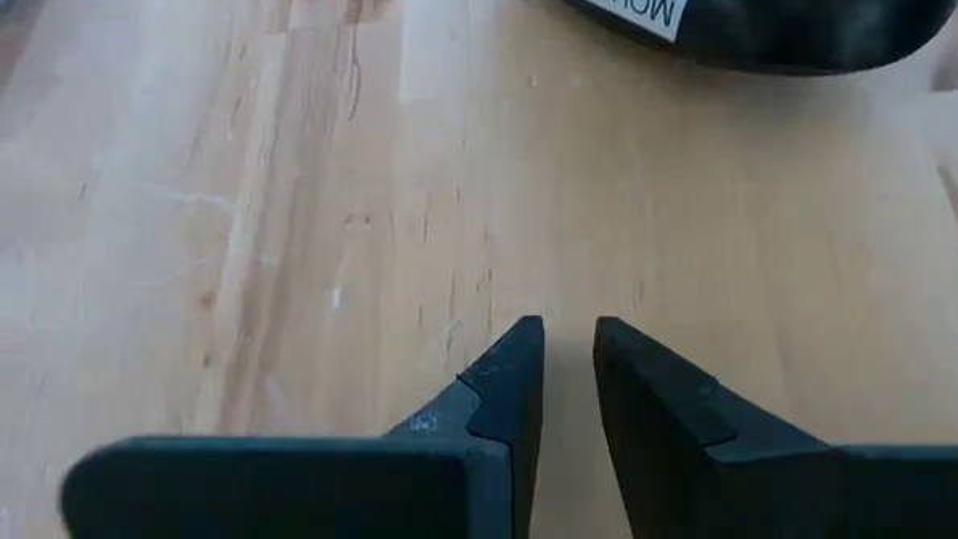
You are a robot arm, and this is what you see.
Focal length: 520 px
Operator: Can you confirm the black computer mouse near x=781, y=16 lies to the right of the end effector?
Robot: yes
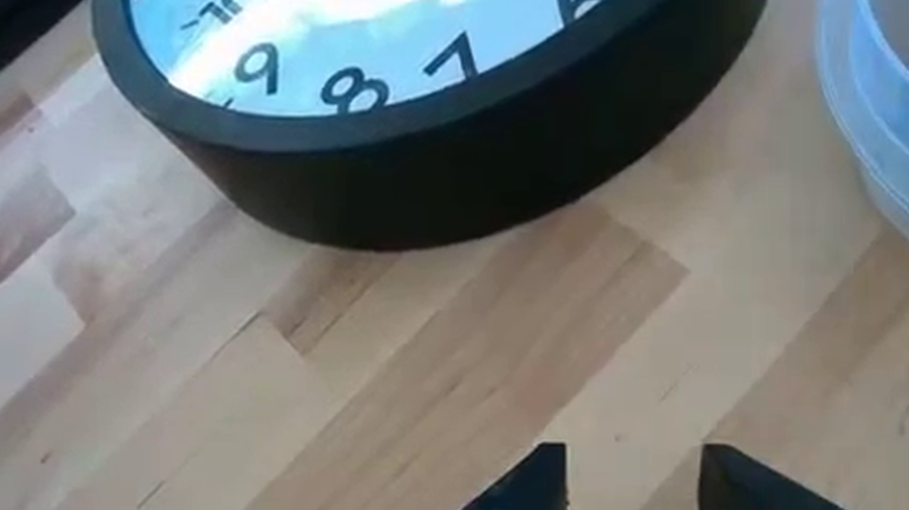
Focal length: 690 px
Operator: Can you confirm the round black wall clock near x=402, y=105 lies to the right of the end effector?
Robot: no
